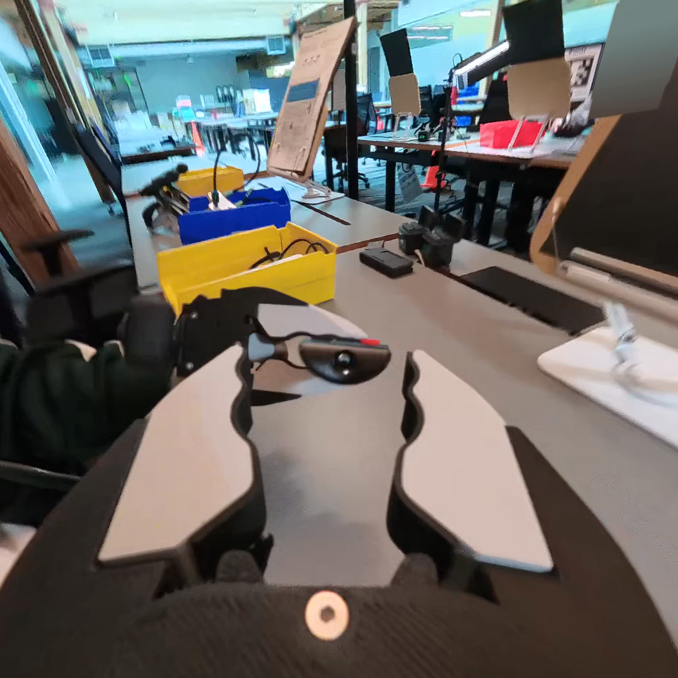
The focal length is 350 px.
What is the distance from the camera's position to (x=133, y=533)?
0.198 feet

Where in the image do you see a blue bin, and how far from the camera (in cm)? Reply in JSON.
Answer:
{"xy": [233, 218], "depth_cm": 90.8}

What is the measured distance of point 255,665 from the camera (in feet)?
0.135

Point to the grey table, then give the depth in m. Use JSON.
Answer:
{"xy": [478, 360], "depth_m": 0.507}

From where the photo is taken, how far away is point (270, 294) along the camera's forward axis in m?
0.289

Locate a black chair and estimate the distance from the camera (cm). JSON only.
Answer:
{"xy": [81, 287], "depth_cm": 94.7}

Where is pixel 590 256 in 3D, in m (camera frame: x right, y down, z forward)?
(0.261, -0.082, 0.387)

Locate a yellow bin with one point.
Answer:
(245, 264)

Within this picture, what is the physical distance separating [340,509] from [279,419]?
14.5 centimetres

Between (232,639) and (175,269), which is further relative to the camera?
(175,269)

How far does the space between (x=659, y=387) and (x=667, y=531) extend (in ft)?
0.633

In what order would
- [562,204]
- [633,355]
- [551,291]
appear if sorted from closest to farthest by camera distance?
[562,204] → [633,355] → [551,291]

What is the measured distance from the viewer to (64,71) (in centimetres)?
479.8

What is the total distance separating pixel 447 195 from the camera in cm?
410.3

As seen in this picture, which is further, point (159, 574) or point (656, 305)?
point (656, 305)

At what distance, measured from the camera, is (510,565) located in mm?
59

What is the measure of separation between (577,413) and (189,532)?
462 mm

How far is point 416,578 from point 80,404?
15.26 inches

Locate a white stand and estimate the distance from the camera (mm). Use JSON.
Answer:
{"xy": [647, 396], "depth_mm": 414}

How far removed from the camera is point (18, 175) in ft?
4.611

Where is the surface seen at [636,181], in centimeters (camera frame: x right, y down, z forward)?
(28.6, -14.7, 36.7)

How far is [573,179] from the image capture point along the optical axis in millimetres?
426
